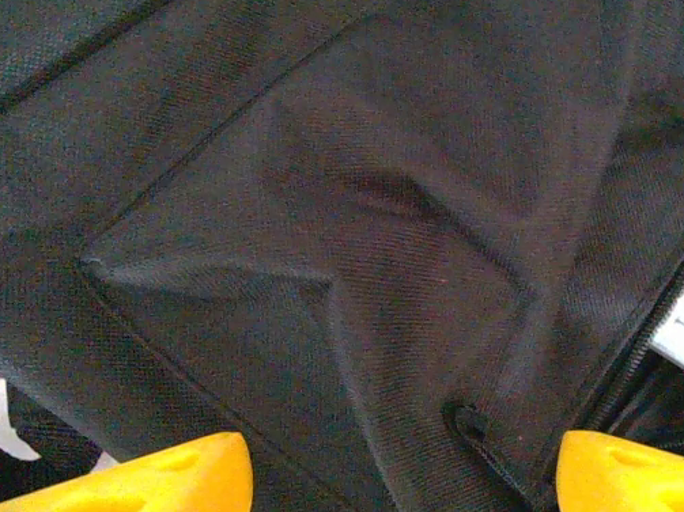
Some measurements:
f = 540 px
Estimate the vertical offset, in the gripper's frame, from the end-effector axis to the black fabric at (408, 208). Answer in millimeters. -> 20 millimeters up.
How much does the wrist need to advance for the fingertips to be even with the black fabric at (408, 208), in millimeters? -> Approx. 72 millimeters.
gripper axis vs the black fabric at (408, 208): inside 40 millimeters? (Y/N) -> Y.
